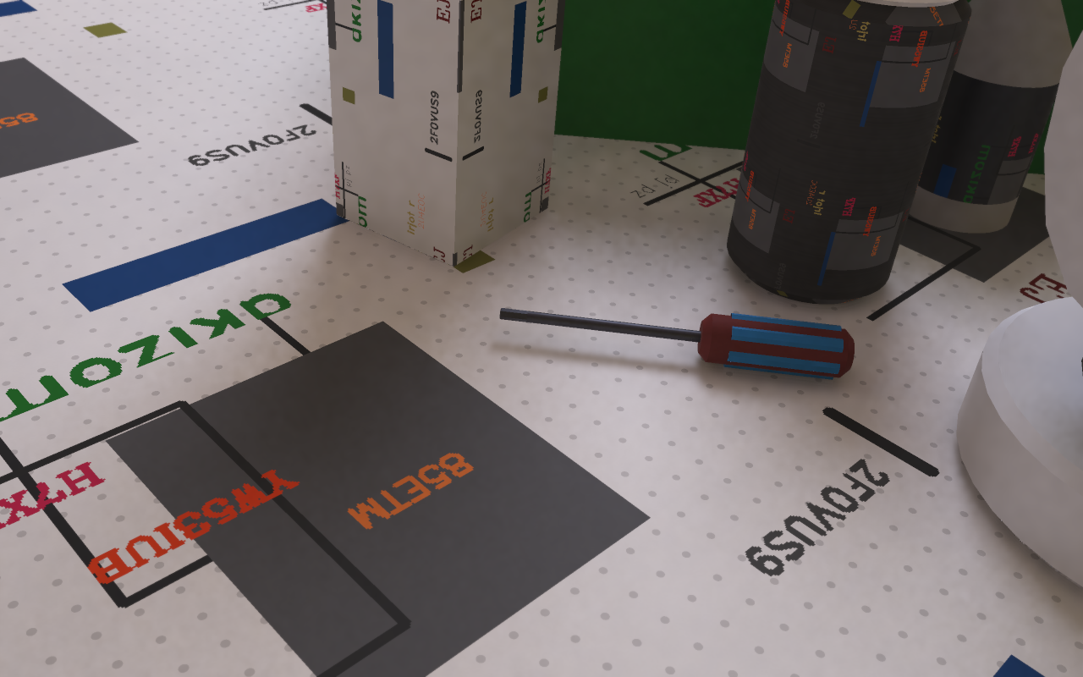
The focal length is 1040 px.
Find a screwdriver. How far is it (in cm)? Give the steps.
Position in the image: (737, 341)
Endpoints: (500, 313), (853, 354)
Span in pixels = sqrt((853 - 500)^2 + (354 - 313)^2) = 355 px
Physical span: about 12.7 cm
Depth = focal length * physical span / span in pixels = 1040 * 12.7 / 355 = 37.2 cm
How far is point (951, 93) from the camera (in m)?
0.454
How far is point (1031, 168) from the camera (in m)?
0.537
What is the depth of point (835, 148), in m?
0.375
